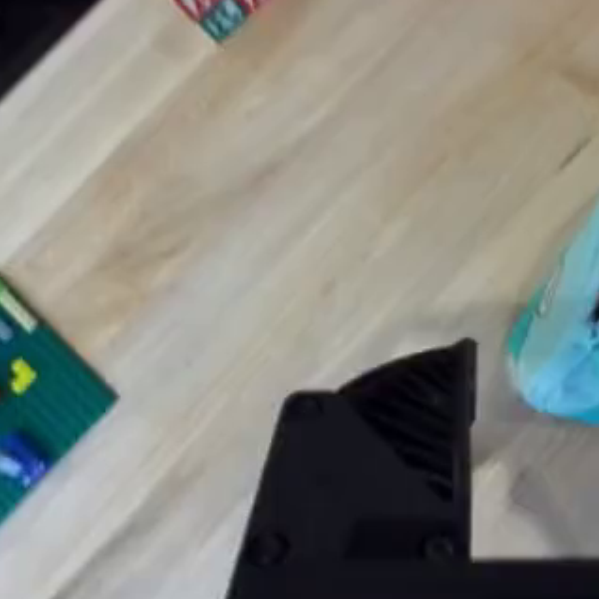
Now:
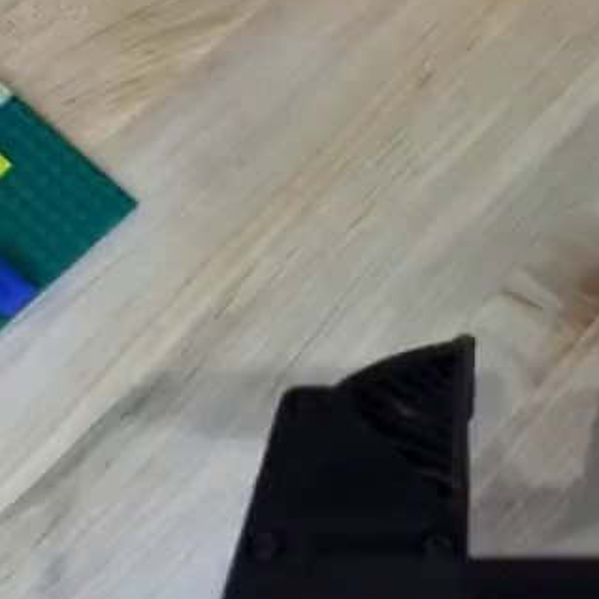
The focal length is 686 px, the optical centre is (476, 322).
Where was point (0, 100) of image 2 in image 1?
[31, 328]
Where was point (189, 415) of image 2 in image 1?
[146, 558]
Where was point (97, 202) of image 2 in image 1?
[90, 398]
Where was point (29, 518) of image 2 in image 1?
out of view
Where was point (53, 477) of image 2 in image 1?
[61, 597]
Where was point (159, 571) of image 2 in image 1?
out of view
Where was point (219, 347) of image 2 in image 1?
[168, 508]
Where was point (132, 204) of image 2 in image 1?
[114, 398]
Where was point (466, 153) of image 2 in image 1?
[356, 349]
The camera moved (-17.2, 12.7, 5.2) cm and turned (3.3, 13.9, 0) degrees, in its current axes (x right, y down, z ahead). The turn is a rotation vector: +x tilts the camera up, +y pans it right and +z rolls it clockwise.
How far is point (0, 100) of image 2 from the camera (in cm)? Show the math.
In image 1: (31, 328)
Lens distortion: small
With the camera's turn undone = (31, 328) rotated by (-3.3, -13.9, 0) degrees = (-258, 374)
Parallax in y = 374 - 100 = 274 px
Pixels from centre = 374 - 322 = 52 px
Depth = (focal length * move down - pixels from centre * move ahead) / parallax = (686 * 12.7 - 52 * 5.2) / 274 = (8712.2 - 270.4) / 274 = 8441.8 / 274 = 30.8 cm
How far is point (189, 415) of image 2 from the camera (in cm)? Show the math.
In image 1: (146, 558)
Lens distortion: small
With the camera's turn undone = (146, 558) rotated by (-3.3, -13.9, 0) degrees = (-104, 649)
Parallax in x = -104 - 189 = -293 px
Pixels from centre = -104 - 476 = -580 px
Depth = (focal length * move right - pixels from centre * move ahead) / parallax = (686 * (-17.2) - (-580) * 5.2) / (-293) = (-11799.2 - (-3016)) / (-293) = -8783.2 / (-293) = 30.0 cm
